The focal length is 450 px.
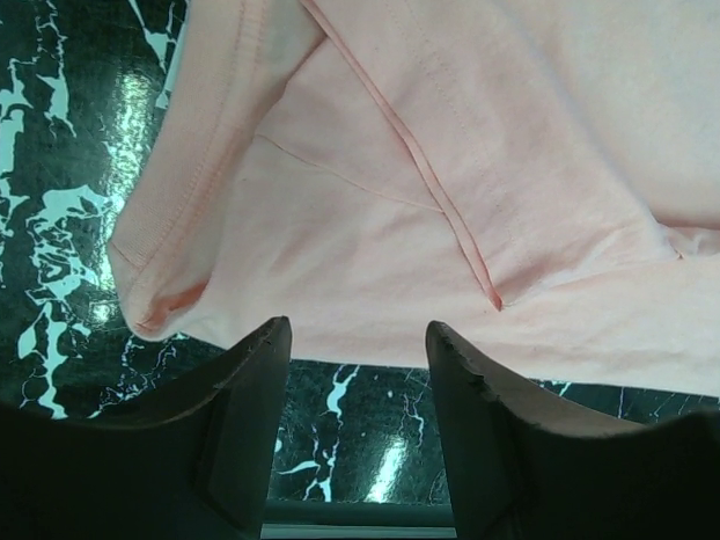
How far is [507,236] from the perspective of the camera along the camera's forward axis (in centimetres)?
23.1

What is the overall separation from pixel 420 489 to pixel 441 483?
1.4 centimetres

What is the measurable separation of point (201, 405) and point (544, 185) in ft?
0.66

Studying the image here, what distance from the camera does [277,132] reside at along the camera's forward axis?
0.19 metres

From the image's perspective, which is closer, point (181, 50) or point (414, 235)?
point (181, 50)

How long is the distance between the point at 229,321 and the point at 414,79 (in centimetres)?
13.8

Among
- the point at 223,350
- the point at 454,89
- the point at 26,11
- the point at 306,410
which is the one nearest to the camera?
the point at 26,11

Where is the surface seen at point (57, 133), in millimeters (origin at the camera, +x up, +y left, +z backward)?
(52, 115, -172)

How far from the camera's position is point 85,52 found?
0.17 metres

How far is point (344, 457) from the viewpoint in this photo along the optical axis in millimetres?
262

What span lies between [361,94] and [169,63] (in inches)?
3.00

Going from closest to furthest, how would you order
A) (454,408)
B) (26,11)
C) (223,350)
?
(454,408) < (26,11) < (223,350)

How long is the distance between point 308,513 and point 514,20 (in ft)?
0.94

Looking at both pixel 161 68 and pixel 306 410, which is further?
pixel 306 410

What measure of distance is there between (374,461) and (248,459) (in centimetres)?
18.8

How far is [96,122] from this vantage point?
6.83 inches

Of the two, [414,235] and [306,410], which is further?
[306,410]

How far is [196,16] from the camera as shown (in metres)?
0.17

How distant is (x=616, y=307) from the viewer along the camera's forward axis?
10.52 inches

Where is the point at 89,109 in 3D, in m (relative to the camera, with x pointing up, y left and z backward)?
(0.061, 0.103, -0.172)

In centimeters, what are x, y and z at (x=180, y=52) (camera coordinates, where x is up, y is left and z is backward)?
(8.3, 6.8, -17.2)

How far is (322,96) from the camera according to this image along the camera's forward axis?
0.19 metres

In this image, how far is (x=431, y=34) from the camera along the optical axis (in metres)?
0.19
